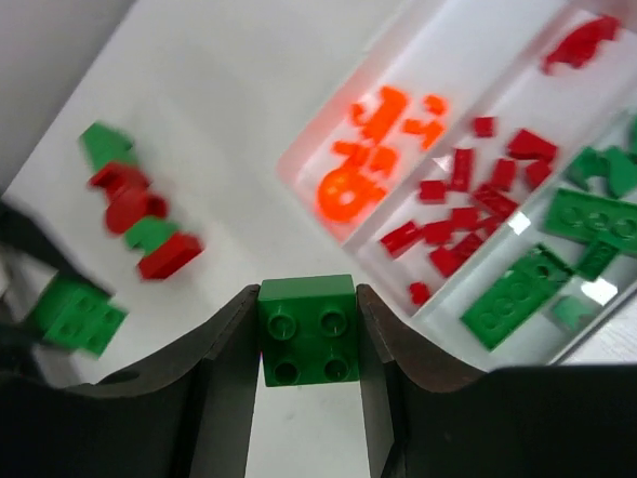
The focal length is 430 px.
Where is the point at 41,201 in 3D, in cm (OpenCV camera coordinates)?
(-38.2, -5.1, 59.1)

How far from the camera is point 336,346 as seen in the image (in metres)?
0.14

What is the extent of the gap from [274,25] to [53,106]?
0.44m

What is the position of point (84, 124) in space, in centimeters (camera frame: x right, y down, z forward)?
(-31.7, -15.5, 58.0)

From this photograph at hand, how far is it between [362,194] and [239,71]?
223 millimetres

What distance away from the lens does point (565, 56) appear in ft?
1.02

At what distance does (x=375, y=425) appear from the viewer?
0.09 meters

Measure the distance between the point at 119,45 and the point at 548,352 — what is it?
0.62 metres

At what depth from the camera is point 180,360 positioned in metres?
0.08

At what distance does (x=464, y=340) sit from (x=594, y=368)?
0.30 metres

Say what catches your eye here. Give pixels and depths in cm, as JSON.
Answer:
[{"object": "green four-stud lego", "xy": [308, 330], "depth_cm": 13.4}]

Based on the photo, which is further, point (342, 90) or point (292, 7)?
point (292, 7)

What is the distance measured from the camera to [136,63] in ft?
1.83

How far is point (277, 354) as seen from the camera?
0.445ft

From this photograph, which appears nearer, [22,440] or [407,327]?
[22,440]

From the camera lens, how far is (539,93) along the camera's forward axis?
12.70 inches

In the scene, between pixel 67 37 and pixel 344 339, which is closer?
pixel 344 339

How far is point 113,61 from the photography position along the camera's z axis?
1.902 feet
